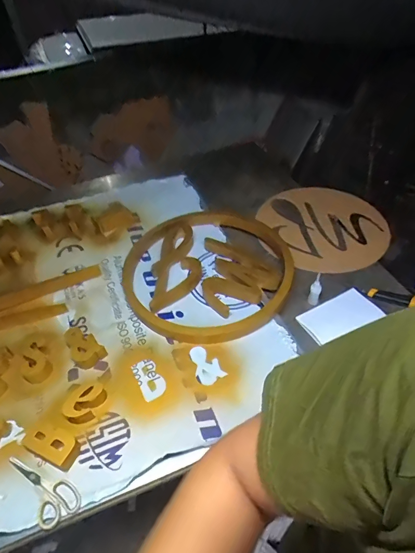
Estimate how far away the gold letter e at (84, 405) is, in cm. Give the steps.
Endpoints: (99, 381), (71, 423)
Actual size ≈ 11.3 cm
Size in pixels = √((99 - 71)² + (423 - 381)²) = 50 px
Focal length ≈ 360 px
Distance = focal length × actual size / size in pixels = 360 × 11.3 / 50 = 81.4 cm
